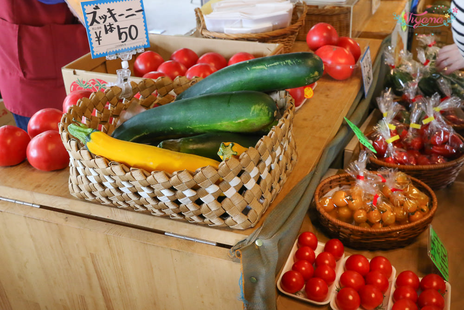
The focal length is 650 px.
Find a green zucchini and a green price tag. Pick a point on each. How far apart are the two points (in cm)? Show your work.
Green zucchini: at (200, 117), depth ≈ 101.5 cm
Green price tag: at (438, 253), depth ≈ 112.1 cm
Gap in the image plane ≈ 46.7 cm
Depth gap = 112.1 - 101.5 = 10.6 cm
Straight-line distance = sqrt(gap in the image plane^2 + depth gap^2) = sqrt(46.7^2 + 10.6^2) = 47.9 cm
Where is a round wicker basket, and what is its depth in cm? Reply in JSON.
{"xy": [370, 234], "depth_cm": 112.9}
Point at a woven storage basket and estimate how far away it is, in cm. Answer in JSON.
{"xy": [179, 188], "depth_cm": 88.7}
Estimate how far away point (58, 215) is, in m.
1.069
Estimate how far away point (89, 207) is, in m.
1.033
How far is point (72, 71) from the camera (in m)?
1.359
